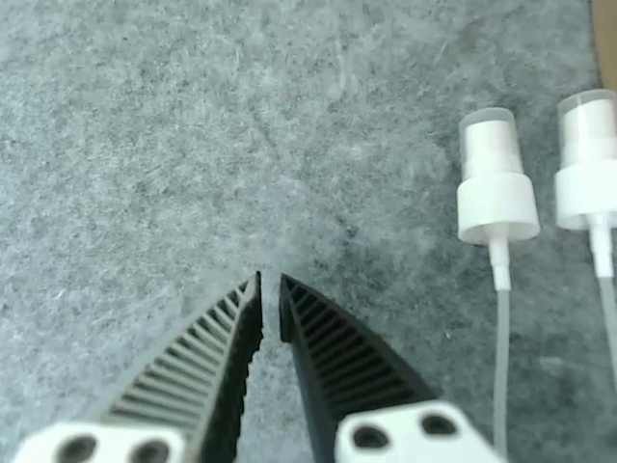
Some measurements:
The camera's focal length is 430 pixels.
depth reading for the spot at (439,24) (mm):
148
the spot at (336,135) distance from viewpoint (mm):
146
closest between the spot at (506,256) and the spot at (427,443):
spot at (427,443)
